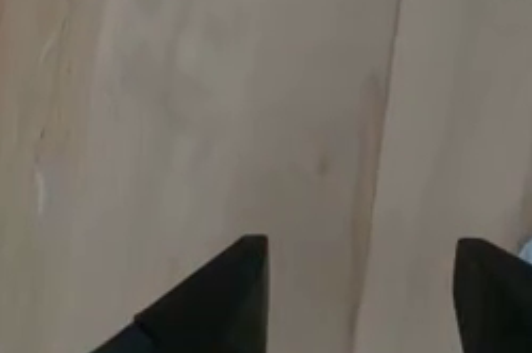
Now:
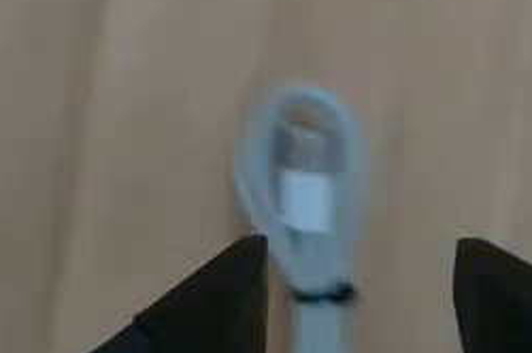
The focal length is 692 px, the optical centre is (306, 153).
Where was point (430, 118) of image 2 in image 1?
out of view
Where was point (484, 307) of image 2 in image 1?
on the gripper
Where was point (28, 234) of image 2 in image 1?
out of view
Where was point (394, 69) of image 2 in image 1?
out of view
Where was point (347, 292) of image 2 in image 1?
out of view
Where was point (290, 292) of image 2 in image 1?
out of view
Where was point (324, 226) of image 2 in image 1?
out of view
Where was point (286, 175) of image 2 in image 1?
out of view
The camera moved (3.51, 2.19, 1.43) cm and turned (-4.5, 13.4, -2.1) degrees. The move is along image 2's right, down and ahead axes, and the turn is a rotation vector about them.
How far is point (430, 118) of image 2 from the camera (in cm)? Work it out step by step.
In image 1: out of view, so can't triangulate
Depth: about 24.3 cm
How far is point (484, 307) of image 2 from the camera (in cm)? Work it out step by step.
In image 1: it moves with the camera, so can't triangulate
Depth: about 9.2 cm
